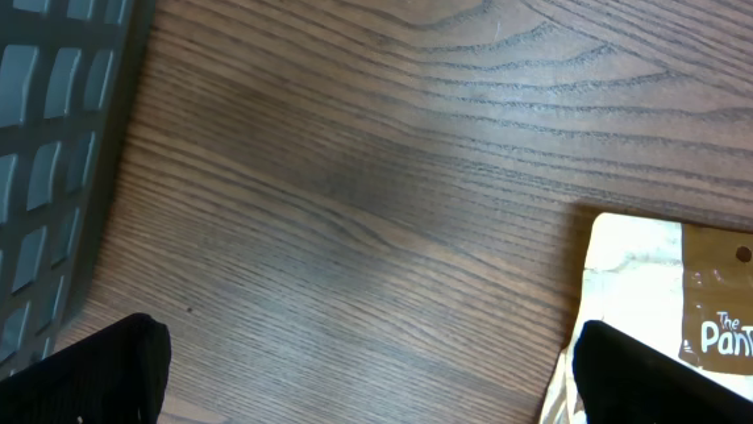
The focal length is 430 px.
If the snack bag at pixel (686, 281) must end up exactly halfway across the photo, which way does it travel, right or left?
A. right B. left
B. left
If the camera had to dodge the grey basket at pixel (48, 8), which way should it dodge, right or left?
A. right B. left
A. right
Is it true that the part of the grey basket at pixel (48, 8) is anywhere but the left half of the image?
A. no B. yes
A. no
